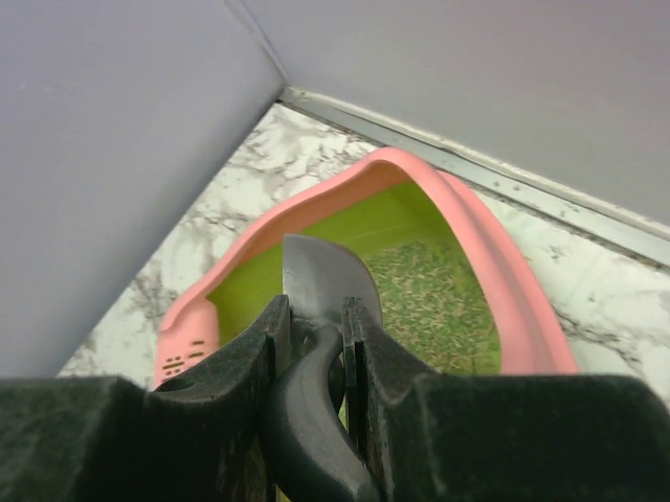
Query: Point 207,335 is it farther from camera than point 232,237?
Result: no
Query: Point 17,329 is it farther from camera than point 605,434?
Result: yes
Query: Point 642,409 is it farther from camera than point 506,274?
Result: no
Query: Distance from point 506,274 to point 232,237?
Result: The distance is about 16.0 inches.
